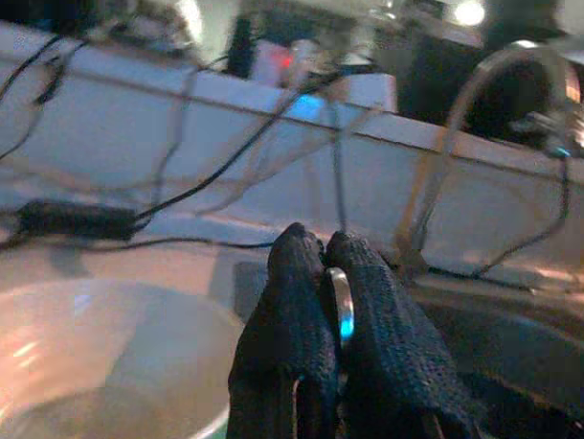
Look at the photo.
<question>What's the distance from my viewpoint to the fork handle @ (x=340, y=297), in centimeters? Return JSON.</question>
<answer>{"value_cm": 6.9}</answer>
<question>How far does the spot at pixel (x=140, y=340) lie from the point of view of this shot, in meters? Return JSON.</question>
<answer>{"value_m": 0.261}</answer>
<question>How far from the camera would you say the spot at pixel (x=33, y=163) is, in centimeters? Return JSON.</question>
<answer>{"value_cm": 50.3}</answer>
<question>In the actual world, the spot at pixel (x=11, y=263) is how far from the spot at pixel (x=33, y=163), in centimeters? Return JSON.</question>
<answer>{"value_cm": 15.9}</answer>
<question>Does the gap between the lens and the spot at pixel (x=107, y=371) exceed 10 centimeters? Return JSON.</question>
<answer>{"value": true}</answer>
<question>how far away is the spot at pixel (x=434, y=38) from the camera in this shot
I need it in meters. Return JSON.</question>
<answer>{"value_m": 0.620}</answer>
